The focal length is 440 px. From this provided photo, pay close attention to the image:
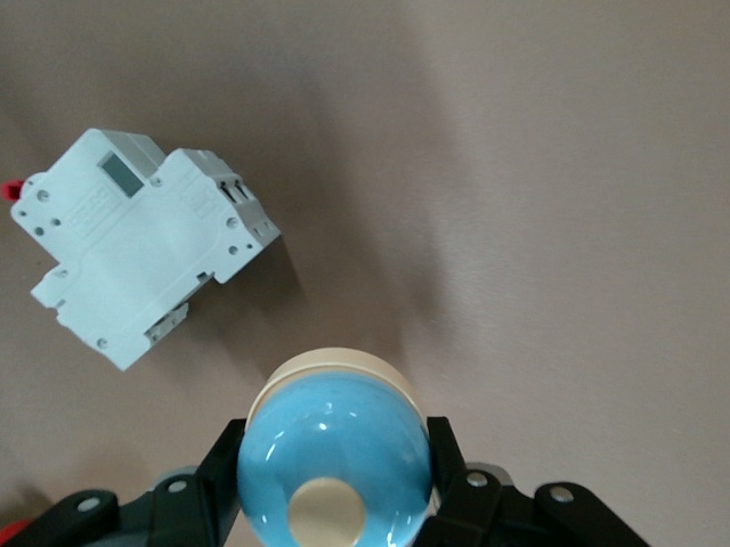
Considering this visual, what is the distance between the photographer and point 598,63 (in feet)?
0.557

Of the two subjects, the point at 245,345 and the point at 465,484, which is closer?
the point at 465,484

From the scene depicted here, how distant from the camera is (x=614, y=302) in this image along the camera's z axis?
0.634 ft

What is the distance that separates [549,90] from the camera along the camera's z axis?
0.564 ft

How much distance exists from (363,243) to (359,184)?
25 millimetres

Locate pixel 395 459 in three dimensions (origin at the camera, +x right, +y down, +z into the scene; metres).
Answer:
(0.007, 0.050, 0.118)

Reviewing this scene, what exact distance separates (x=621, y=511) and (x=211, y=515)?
8.15 inches

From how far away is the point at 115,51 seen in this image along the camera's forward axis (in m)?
0.168

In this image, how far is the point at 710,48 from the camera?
0.554ft

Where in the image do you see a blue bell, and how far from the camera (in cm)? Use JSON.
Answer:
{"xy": [333, 462], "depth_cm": 11.6}

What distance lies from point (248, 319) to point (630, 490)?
204 mm

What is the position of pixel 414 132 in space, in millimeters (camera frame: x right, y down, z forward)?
(19, -57, 176)

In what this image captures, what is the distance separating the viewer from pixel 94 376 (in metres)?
0.200

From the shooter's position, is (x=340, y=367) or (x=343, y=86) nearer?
(x=340, y=367)

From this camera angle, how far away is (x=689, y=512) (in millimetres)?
220

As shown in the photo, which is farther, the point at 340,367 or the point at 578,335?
the point at 578,335

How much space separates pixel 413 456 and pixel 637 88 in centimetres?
16.3

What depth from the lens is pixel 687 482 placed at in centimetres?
21.6
